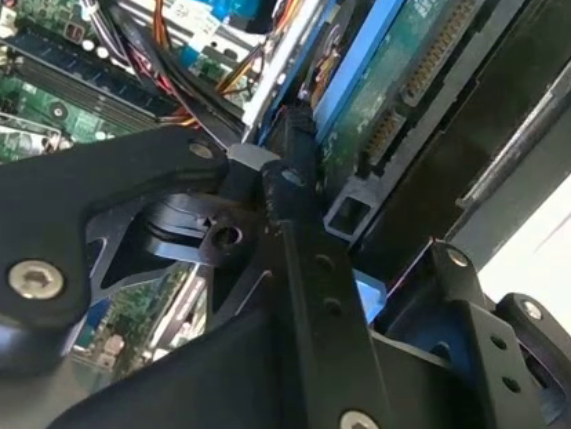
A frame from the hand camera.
1. I'm wondering how far the spot at pixel (497, 217) is from the disk near (418, 48). (Unit: inches) Number only.
3.9
2. Next, the distance between the spot at pixel (90, 84) and the spot at pixel (306, 351). (Unit: inches) Number only.
11.5
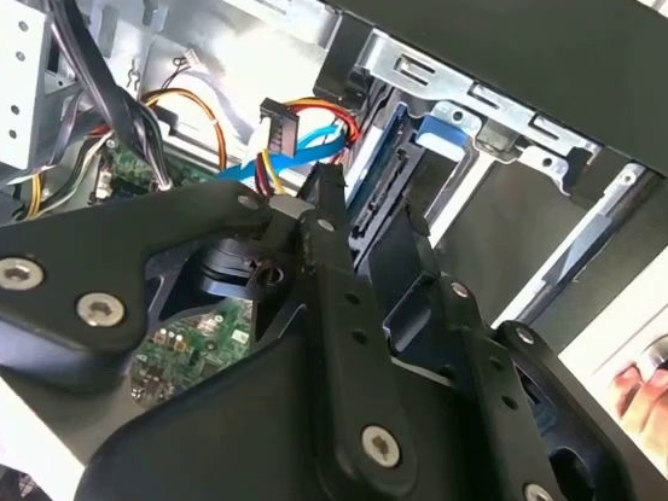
3. I'm wondering how far the spot at pixel (41, 44) is from the spot at pixel (372, 368). (Unit: inches) Number only.
6.2
4. Next, the distance between the spot at pixel (327, 440) and the spot at pixel (158, 304). (Unit: inches) Number only.
1.9
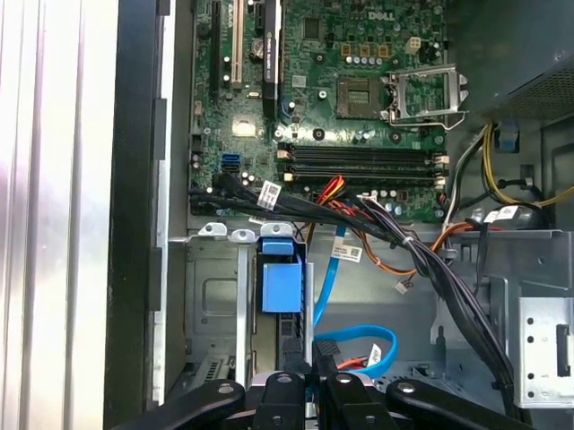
5. I'm wondering how far the spot at pixel (414, 83) is from the spot at pixel (308, 58). (Unit: inches) Number only.
4.2
6. Next, the distance between the spot at pixel (463, 102) and the spot at pixel (151, 270). (Unit: inches) Number only.
11.9
